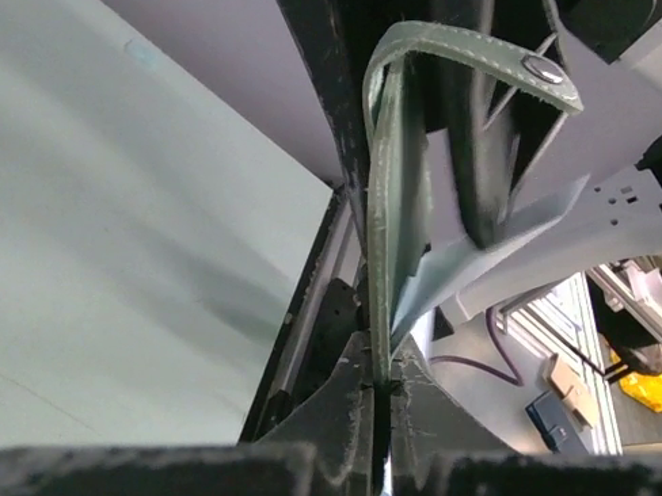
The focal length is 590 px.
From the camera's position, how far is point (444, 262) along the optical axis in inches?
5.69

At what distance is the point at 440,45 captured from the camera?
0.382ft

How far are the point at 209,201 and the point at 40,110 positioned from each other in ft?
0.537

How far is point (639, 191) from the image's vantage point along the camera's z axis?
0.431 meters

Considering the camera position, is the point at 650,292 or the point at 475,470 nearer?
the point at 475,470

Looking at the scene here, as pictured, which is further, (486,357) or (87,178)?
(486,357)

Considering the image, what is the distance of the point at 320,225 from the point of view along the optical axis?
70.9cm

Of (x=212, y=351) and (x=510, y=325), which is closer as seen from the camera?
(x=212, y=351)

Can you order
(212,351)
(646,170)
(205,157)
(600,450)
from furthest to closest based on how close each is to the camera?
(600,450), (205,157), (212,351), (646,170)

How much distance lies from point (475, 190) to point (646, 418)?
348.2 cm

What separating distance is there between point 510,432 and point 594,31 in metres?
0.555

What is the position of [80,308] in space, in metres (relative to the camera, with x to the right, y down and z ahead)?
(-0.182, 0.045, 0.448)

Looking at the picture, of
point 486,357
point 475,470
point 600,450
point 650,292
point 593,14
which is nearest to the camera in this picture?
point 475,470

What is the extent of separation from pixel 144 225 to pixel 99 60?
203mm

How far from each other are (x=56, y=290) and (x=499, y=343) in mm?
568

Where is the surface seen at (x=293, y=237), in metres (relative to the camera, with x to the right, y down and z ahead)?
(-0.039, -0.011, 0.658)

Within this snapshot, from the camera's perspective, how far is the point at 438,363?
0.691 metres

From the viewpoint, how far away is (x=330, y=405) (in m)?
0.093

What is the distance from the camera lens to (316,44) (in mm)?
169

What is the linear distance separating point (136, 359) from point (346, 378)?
1.241ft

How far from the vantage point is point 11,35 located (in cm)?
56.4

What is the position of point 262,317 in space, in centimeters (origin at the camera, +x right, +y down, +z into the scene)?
(-6.3, 6.6, 55.9)

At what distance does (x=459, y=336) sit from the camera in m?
0.750
